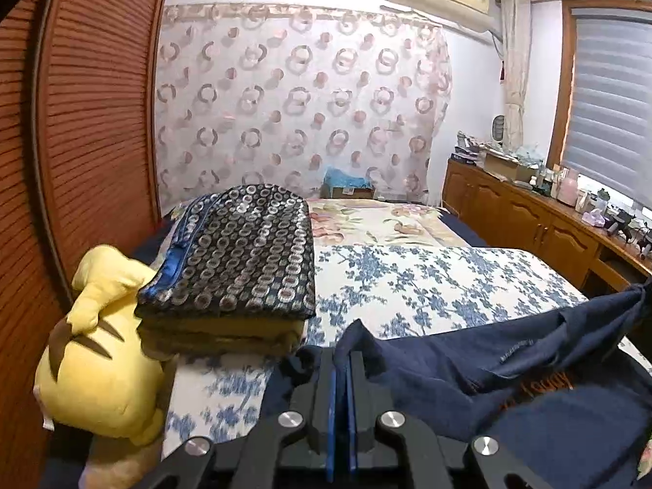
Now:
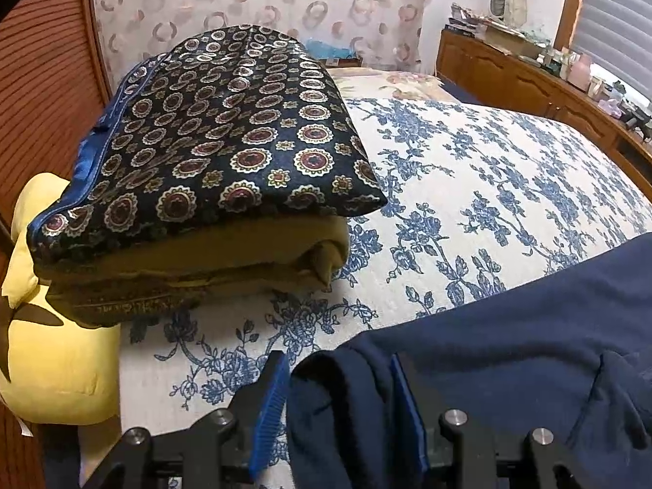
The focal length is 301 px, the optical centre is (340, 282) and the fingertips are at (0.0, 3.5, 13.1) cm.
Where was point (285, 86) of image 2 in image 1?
[283, 249]
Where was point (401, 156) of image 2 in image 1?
[354, 290]
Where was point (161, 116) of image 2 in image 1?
[216, 250]
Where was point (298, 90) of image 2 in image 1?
[288, 253]
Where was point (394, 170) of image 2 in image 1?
[346, 299]
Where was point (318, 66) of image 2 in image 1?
[305, 232]
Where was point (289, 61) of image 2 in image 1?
[289, 228]
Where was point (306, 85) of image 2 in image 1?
[293, 250]
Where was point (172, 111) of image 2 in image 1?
[222, 249]
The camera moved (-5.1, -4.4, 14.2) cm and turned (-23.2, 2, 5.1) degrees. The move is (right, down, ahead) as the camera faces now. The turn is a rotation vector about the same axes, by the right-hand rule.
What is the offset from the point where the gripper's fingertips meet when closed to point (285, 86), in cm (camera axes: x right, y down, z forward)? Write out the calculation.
In image 1: (283, 249)
Lens distortion: too large to triangulate
Depth by eye ≈ 14.5 cm
Right of the camera ≈ -3.1 cm
Down from the camera ≈ -11.4 cm
Offset = (right, down, depth) - fingertips = (-3.1, -11.4, 14.5) - (0.0, 3.5, 13.1) = (-3.1, -14.9, 1.4) cm
Between the fingers? no
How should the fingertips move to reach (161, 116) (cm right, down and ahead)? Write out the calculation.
In image 1: (216, 250)
Lens distortion: too large to triangulate
Depth by eye ≈ 14.1 cm
Right of the camera ≈ -11.1 cm
Down from the camera ≈ -10.3 cm
Offset = (right, down, depth) - fingertips = (-11.1, -10.3, 14.1) - (0.0, 3.5, 13.1) = (-11.1, -13.8, 1.0) cm
Between the fingers? no
